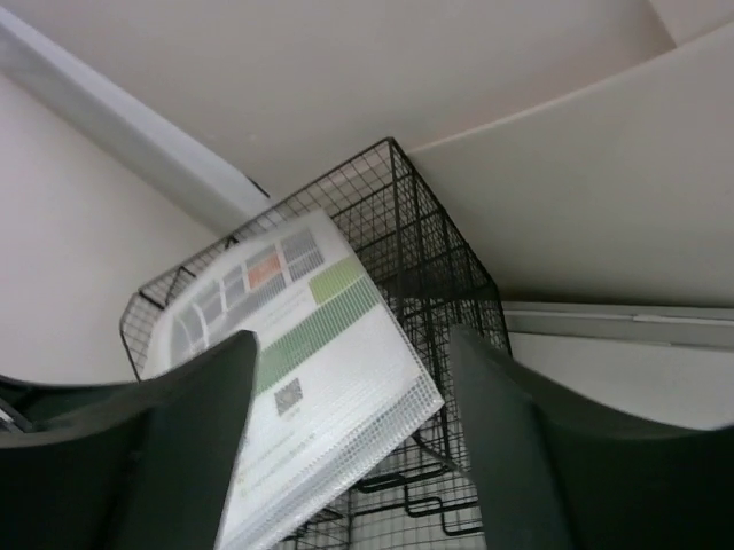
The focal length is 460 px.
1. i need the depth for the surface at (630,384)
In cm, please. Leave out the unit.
41.5
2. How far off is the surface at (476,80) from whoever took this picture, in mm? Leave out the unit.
329
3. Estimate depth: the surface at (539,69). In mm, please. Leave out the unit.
298
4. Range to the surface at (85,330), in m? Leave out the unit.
0.596
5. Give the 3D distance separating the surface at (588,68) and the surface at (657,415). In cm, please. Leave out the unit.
29.4
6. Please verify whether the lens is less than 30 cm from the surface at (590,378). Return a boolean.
False
